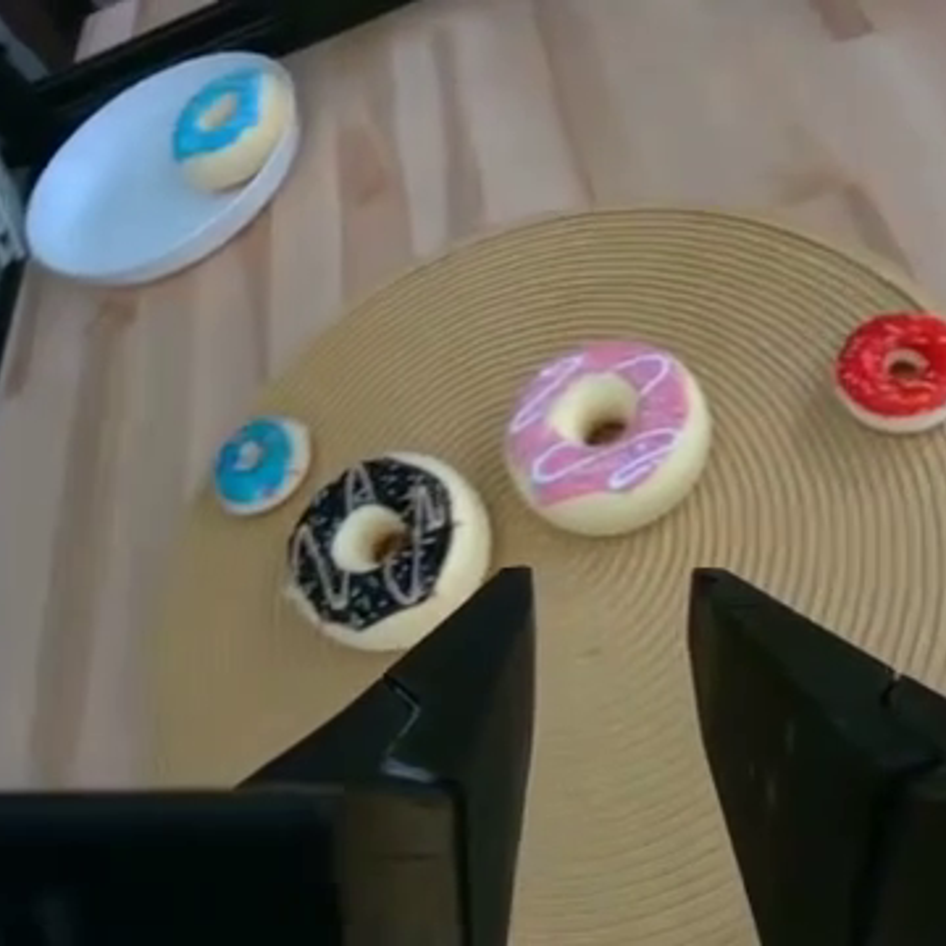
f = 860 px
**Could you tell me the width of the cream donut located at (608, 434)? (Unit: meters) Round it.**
I'd say 0.08 meters.

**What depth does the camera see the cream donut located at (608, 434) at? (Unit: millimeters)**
It's roughly 352 millimeters from the lens.

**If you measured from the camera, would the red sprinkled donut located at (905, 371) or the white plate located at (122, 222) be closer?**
I'd say the red sprinkled donut.

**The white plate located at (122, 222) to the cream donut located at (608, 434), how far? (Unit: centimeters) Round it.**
~38 centimeters

